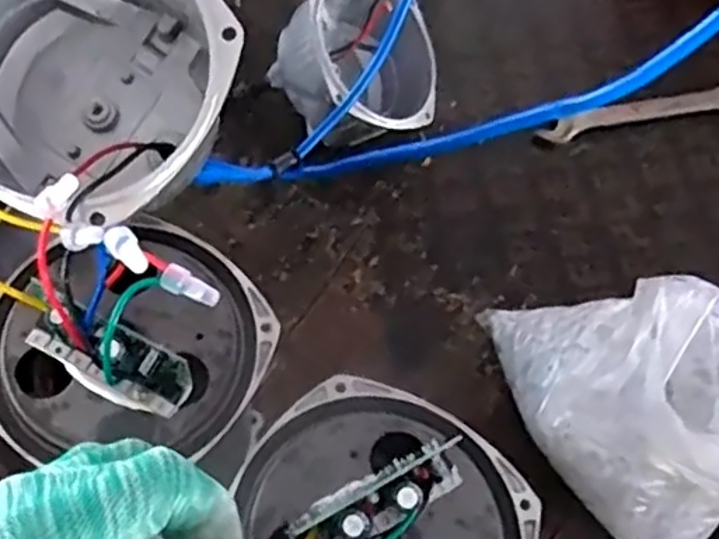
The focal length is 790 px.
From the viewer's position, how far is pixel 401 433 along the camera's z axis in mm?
365

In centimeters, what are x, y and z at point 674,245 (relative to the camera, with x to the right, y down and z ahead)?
(26.4, -1.9, 68.9)

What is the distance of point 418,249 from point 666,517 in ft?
0.906

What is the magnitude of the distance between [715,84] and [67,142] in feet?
2.031

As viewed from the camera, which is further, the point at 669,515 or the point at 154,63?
the point at 669,515

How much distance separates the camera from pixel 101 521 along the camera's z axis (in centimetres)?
23.7

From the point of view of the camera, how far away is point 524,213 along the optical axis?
2.250 ft

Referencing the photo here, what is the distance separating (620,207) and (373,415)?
40.9 cm

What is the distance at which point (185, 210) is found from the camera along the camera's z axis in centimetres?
67.8

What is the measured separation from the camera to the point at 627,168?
718mm

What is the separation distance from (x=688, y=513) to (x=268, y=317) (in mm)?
335

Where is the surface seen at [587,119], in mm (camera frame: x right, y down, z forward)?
(206, -135, 743)

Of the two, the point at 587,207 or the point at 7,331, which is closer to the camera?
the point at 7,331

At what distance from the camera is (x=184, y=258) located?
0.397 meters

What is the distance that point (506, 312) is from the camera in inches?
25.59

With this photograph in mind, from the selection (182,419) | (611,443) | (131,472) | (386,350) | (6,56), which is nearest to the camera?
(131,472)

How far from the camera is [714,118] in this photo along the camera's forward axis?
771 mm

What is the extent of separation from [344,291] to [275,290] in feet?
0.186

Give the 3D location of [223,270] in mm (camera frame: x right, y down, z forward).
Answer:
(-70, 1, 401)

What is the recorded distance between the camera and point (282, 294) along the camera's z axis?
25.47 inches

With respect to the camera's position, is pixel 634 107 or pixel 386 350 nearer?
pixel 386 350

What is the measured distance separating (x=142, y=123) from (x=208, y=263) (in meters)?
0.082

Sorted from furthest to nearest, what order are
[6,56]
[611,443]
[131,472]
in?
[611,443] → [6,56] → [131,472]
